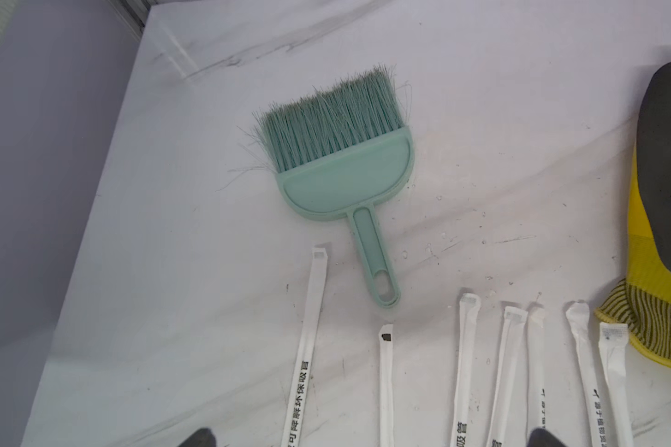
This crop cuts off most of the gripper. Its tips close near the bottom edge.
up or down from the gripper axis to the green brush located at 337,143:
Up.
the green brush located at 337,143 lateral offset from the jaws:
Left by 3 cm.
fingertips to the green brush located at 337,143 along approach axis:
22 cm.
